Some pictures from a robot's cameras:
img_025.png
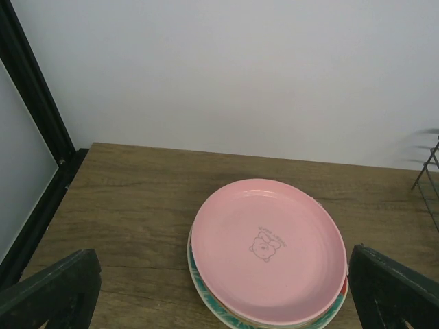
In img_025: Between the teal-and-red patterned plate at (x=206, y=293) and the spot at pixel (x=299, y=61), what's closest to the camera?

Going with the teal-and-red patterned plate at (x=206, y=293).

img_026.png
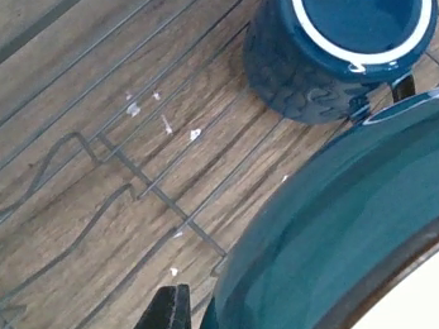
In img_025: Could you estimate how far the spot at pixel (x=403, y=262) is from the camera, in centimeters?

I'd estimate 39.3cm.

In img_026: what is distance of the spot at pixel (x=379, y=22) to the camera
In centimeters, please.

About 23.5cm.

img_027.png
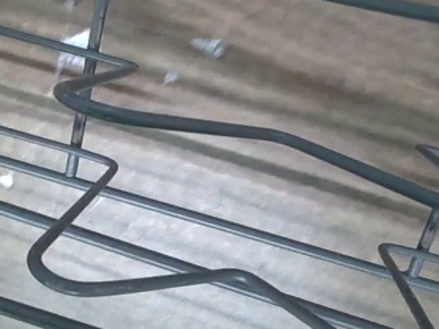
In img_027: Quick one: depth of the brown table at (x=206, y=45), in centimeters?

It's roughly 16.4cm from the lens.

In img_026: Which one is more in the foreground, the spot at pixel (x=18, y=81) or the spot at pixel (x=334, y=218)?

The spot at pixel (x=334, y=218) is the nearer one.

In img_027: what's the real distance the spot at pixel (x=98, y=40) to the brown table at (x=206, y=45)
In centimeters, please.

About 3.6cm apart.

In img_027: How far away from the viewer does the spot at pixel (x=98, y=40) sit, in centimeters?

Roughly 16.8cm from the viewpoint.

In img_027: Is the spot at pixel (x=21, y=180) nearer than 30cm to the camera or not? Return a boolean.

True

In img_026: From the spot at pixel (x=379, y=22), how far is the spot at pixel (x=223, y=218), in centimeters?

~14.9cm

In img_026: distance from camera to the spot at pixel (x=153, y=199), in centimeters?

Roughly 31.1cm from the viewpoint.

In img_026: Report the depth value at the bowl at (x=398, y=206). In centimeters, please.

5.6cm or so.

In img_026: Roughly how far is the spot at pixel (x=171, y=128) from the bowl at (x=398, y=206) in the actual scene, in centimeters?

Roughly 27.2cm in a straight line.

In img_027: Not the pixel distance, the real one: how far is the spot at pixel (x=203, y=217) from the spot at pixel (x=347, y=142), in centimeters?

About 5.6cm apart.

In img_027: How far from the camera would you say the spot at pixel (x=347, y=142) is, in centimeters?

It's about 16.9cm away.

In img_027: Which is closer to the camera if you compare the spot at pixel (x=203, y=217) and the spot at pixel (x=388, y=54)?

Looks like the spot at pixel (x=388, y=54).

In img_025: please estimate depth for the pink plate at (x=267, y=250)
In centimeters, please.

35.9cm, roughly.

